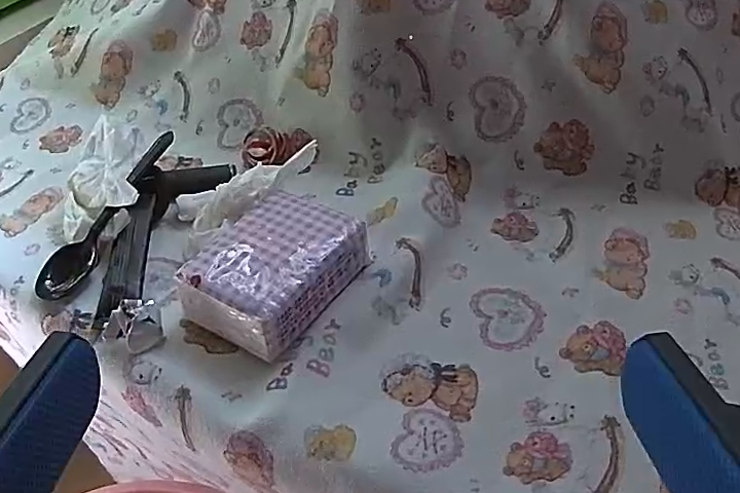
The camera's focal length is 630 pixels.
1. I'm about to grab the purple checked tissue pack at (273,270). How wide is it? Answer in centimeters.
7.5 centimeters
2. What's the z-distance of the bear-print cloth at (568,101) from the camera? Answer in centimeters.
32.5 centimeters
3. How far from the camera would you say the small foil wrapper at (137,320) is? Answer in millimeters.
247 millimeters
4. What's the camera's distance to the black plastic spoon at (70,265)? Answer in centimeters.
28.4 centimeters
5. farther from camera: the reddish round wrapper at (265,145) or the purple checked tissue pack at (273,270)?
the reddish round wrapper
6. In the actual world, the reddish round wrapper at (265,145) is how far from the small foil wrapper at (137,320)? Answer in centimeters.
14.2 centimeters
